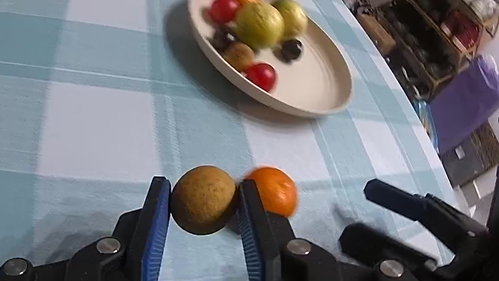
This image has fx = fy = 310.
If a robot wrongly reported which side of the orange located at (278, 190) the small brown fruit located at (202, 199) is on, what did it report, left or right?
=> right
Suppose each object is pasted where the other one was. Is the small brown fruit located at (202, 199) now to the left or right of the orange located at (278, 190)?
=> right
